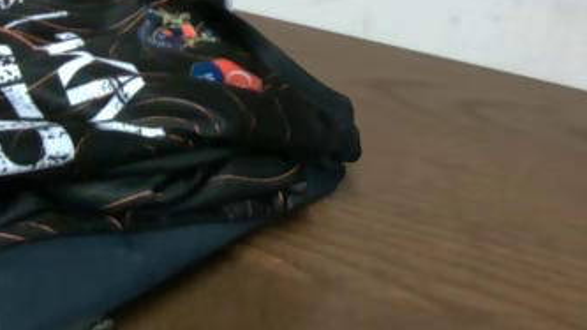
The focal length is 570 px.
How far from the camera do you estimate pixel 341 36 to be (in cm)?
61.0

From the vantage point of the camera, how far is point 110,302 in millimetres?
262

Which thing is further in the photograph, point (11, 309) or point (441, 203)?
point (441, 203)

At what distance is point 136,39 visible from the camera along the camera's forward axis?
0.335 metres

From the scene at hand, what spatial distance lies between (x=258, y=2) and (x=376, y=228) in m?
0.348

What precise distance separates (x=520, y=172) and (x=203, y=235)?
27.0 cm

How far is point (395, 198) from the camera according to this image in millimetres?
395

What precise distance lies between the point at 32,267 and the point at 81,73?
0.085 m

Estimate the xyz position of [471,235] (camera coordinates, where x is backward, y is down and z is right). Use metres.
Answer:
(-0.371, 0.047, 0.119)

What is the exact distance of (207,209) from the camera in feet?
0.950

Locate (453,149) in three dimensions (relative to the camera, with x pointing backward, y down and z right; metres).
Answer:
(-0.454, -0.013, 0.131)

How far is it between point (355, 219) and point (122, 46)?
171 millimetres

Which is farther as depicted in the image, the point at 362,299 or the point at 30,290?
the point at 362,299

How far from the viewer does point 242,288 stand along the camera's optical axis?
32.0 centimetres

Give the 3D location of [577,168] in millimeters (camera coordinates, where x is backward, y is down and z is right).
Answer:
(-451, 4, 239)

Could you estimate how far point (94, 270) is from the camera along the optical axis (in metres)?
0.257

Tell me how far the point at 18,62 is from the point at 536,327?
0.964ft

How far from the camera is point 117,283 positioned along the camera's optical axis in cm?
26.1

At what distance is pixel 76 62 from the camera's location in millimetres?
275

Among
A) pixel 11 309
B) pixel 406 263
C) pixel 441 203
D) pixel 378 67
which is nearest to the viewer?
pixel 11 309

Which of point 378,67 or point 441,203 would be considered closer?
point 441,203

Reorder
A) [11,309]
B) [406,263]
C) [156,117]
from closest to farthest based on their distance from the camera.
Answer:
1. [11,309]
2. [156,117]
3. [406,263]

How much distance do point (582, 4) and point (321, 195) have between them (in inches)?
14.21
